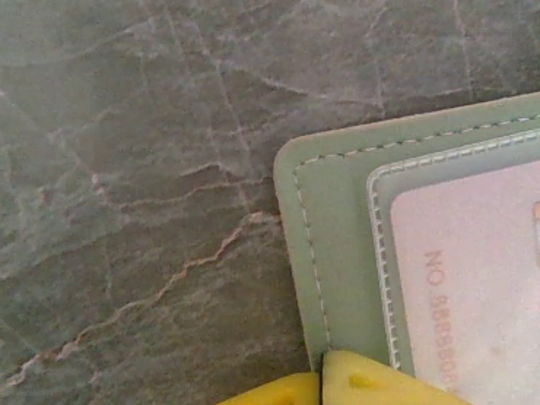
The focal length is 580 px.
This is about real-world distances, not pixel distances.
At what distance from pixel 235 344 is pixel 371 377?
0.02 m

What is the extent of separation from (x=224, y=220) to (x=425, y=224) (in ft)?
0.10

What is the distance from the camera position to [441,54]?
85 mm

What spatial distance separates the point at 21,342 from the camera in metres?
0.09

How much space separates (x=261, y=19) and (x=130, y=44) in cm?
1.8

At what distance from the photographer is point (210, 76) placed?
0.08 meters

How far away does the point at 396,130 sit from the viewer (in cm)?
8.5

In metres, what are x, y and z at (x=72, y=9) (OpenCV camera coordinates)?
(-0.026, -0.026, 0.077)

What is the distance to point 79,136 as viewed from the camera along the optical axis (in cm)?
8.1

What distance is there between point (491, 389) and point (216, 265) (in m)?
0.05

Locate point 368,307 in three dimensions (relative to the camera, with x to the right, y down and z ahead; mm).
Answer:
(15, 16, 90)

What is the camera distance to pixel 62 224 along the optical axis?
0.275ft

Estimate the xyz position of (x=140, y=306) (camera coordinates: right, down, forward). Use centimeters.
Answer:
(-1.9, 1.5, 8.9)

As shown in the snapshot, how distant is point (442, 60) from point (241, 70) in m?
0.03

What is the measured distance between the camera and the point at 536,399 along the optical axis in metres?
0.09

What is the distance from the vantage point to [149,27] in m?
0.08

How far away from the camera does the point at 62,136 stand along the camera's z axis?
0.08m

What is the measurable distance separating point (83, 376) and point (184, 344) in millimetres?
16
